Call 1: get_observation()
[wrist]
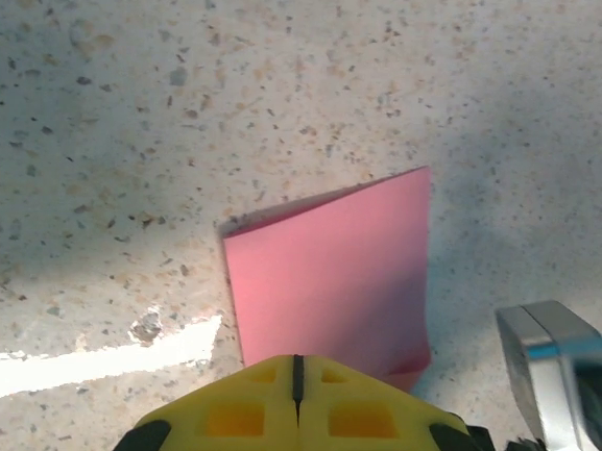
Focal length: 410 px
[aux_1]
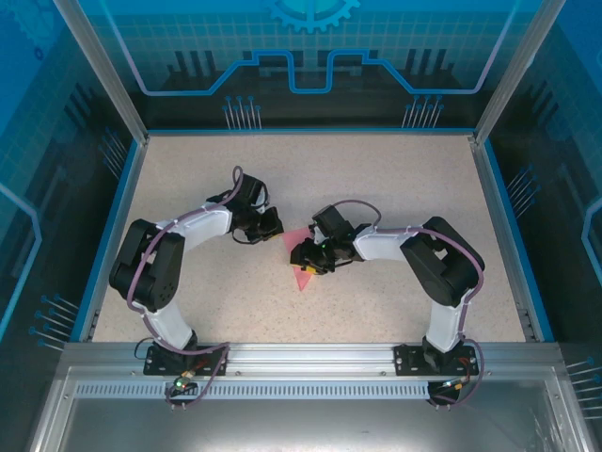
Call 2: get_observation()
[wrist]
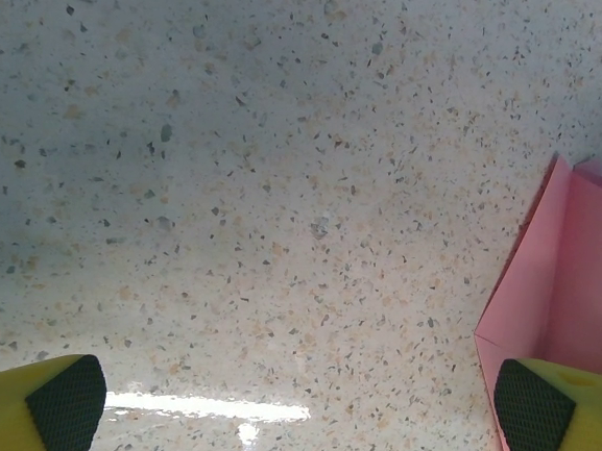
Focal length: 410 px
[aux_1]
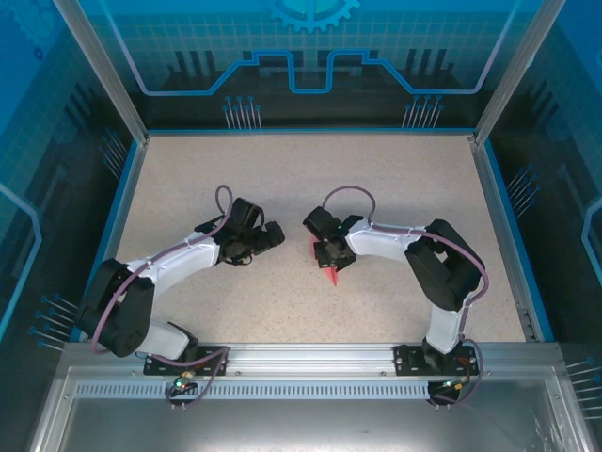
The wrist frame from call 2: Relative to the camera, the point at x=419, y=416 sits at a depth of 0.188 meters.
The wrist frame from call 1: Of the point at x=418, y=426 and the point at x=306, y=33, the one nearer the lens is the point at x=418, y=426.
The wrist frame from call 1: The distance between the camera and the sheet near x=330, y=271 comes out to 0.154 meters.
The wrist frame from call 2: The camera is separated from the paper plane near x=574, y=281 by 0.204 meters.
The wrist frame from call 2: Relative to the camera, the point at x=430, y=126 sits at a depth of 0.169 meters.
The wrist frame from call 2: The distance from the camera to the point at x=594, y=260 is 0.197 meters.
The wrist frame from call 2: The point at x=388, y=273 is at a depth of 0.170 meters.
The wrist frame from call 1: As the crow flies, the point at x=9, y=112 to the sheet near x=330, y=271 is 0.109 meters.
